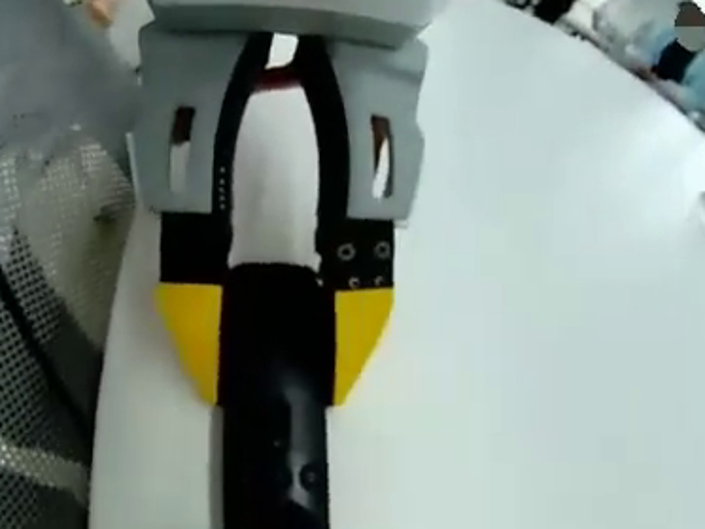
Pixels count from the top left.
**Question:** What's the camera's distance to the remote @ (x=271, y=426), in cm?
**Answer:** Roughly 13 centimeters.

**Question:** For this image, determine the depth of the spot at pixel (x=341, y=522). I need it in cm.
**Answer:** Roughly 13 centimeters.

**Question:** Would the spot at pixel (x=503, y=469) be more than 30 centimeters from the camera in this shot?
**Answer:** No.

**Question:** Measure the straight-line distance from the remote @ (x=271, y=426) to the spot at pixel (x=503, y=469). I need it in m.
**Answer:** Roughly 0.11 meters.

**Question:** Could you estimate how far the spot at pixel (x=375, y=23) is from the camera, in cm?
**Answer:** Roughly 9 centimeters.

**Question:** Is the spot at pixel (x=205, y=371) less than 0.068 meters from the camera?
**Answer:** No.

